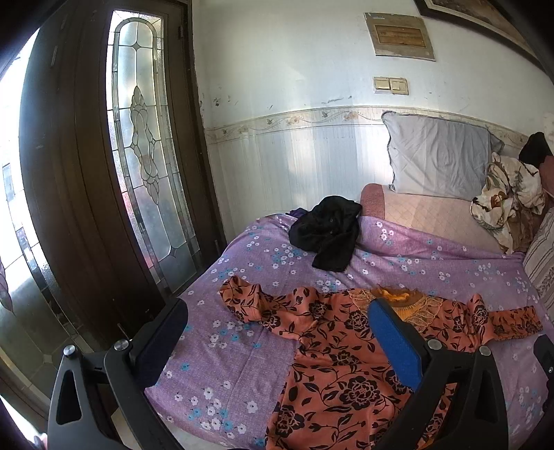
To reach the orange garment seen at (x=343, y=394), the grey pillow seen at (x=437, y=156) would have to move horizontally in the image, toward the left.
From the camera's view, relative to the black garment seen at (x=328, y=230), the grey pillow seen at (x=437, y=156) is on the right.
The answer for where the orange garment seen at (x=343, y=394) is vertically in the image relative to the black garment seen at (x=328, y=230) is down.
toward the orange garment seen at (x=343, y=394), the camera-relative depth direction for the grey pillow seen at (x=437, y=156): closer
